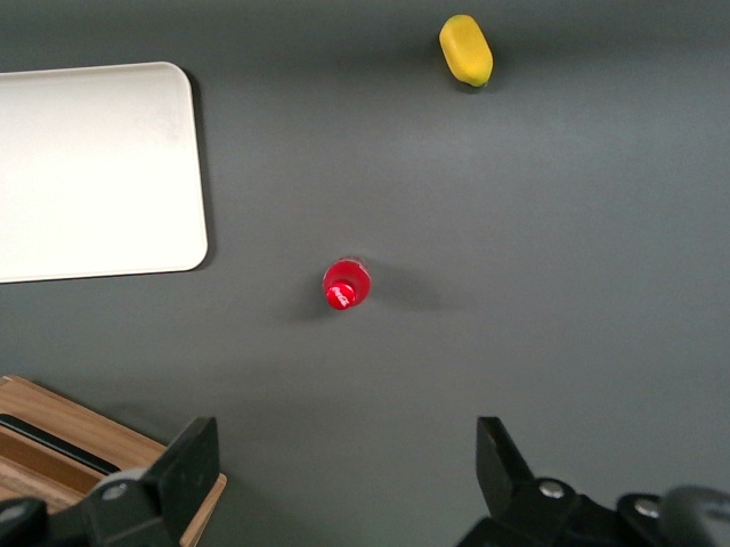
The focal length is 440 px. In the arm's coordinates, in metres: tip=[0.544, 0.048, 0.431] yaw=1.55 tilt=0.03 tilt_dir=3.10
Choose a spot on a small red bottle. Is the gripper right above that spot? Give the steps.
Small red bottle: pixel (346, 284)
Where the gripper would land: (363, 288)
Offset right in the image: about -0.018 m
Offset up in the image: about 0.010 m
Image right, in the arm's axes = (cos(yaw), sin(yaw)) = (cos(1.55), sin(1.55)) = (0.021, 1.000)
Image up, in the arm's axes = (-sin(yaw), cos(yaw)) = (-1.000, 0.021)
Move = offset right * image right + offset up * image up = -0.018 * (0.021, 1.000) + 0.010 * (-1.000, 0.021) = (-0.010, -0.018) m
New position = tip + move = (0.544, 0.048) + (-0.010, -0.018) = (0.534, 0.030) m
Distance to move = sqrt((-0.010)^2 + (-0.018)^2) = 0.021 m
Lined up (within 0.02 m)? 0.021 >= 0.02, so no
